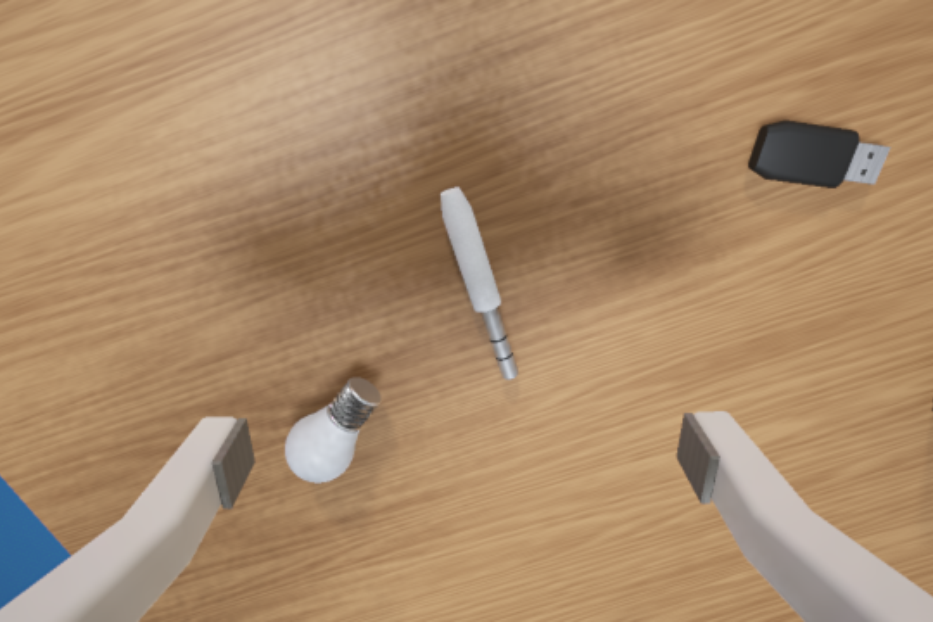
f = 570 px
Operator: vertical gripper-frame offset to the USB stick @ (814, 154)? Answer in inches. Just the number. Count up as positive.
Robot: 2.0
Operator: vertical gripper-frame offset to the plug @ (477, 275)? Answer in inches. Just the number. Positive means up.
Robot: 0.5
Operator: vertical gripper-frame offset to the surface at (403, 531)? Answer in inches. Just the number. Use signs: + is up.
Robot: -4.2
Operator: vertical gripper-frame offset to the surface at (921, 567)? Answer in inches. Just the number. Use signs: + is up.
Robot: -5.7
